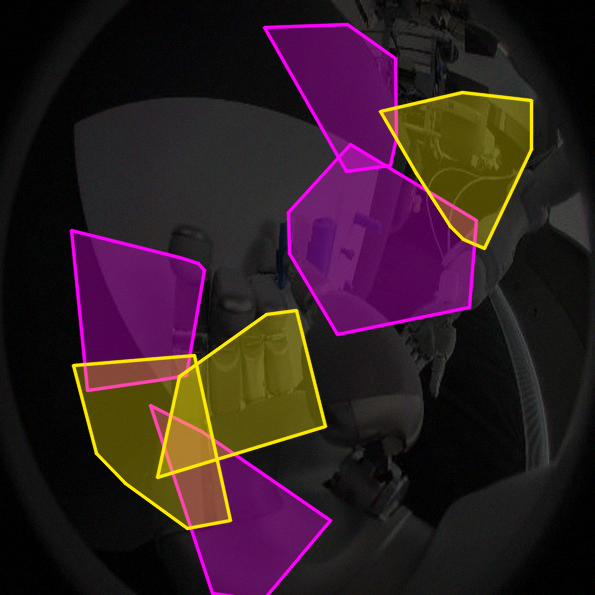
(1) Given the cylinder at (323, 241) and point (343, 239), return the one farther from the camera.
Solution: Point (343, 239) is farther.
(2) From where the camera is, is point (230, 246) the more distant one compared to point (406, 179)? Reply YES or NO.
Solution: NO.
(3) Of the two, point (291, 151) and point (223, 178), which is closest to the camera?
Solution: Point (223, 178) is in front.
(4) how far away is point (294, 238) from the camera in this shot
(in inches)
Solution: 6.1 in, roughly.
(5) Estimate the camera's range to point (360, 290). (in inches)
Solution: Somewhere near 21.3 in.
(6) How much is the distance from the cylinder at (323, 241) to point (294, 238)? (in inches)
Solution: Close to 1.1 in.
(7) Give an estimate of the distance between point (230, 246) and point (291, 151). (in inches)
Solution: About 3.0 in.
